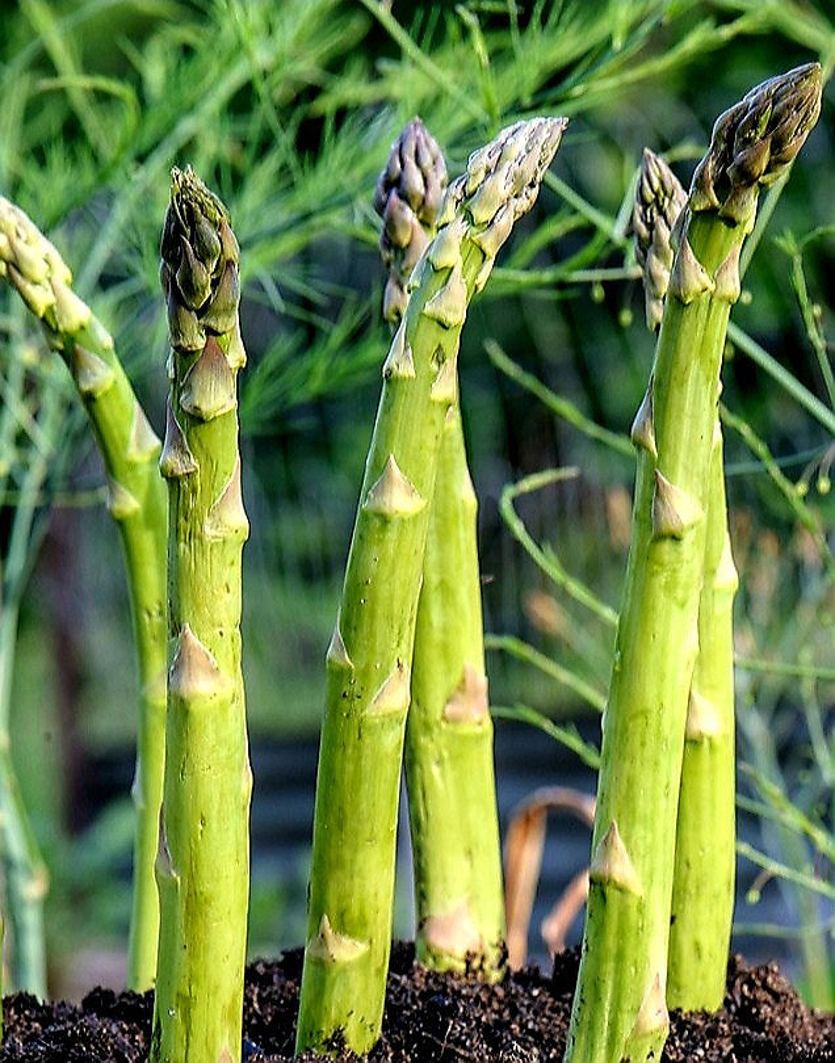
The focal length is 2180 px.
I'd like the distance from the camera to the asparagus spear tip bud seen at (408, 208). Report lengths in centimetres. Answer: about 49.5cm
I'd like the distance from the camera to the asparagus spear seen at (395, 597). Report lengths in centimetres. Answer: about 43.0cm
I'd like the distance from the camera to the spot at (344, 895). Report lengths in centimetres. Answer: about 44.3cm
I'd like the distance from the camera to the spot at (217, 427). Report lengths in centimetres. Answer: about 40.9cm
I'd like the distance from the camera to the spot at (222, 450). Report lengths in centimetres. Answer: about 41.1cm
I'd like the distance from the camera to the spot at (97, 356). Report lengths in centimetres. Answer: about 48.0cm
